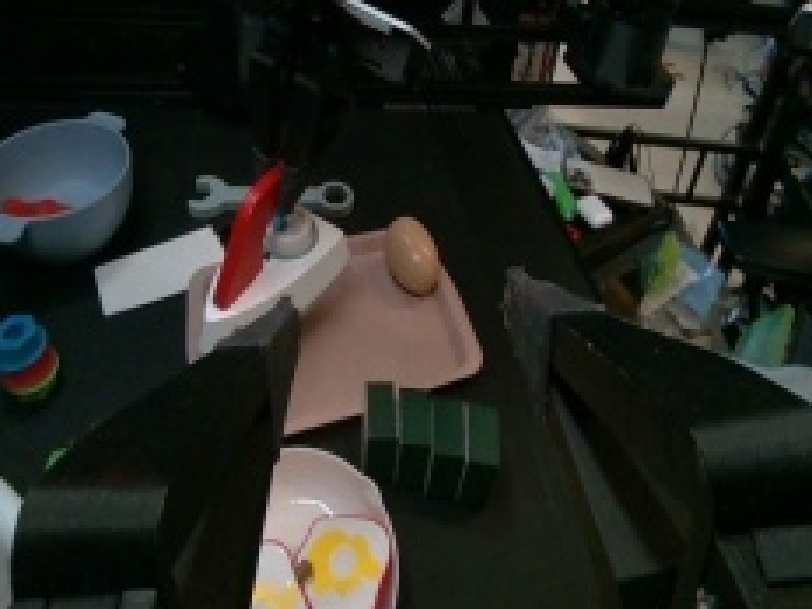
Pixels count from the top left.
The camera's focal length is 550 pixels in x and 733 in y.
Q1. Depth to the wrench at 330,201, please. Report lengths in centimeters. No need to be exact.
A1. 55

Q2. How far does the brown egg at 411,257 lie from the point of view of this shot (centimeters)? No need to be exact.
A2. 47

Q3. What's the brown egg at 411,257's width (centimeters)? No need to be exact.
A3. 4

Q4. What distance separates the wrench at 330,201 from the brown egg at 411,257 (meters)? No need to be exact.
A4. 0.12

